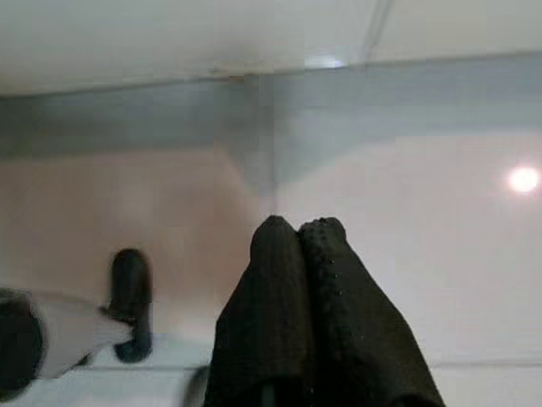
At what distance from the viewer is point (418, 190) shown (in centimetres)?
60.9

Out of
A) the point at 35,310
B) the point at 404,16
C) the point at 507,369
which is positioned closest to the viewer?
the point at 35,310

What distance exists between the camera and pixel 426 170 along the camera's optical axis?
0.610 m

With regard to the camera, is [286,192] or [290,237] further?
[286,192]

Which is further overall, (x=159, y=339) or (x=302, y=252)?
(x=159, y=339)

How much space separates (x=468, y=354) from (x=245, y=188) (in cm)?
44.9

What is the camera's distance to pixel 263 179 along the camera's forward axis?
639 mm

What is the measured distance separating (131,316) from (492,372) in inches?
22.51

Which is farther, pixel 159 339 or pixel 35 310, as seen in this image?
pixel 159 339

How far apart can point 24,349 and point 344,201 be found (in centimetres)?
46.4

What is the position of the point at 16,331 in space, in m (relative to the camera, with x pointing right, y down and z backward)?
(-0.212, 0.107, -0.315)

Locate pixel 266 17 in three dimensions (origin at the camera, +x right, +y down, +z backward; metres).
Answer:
(-0.006, -0.226, -0.462)

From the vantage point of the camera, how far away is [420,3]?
449mm

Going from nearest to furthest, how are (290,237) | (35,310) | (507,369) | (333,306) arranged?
(333,306) → (290,237) → (35,310) → (507,369)

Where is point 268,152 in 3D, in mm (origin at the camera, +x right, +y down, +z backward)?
(-5, -85, -640)

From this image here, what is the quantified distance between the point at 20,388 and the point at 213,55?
0.455 m

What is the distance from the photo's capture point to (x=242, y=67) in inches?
25.23

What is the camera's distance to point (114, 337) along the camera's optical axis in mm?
517

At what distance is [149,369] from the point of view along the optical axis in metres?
0.641

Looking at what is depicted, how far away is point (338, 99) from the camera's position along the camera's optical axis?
24.75 inches

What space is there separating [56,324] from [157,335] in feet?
0.988

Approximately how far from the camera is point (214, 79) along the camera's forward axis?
2.189ft

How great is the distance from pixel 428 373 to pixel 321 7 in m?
0.465
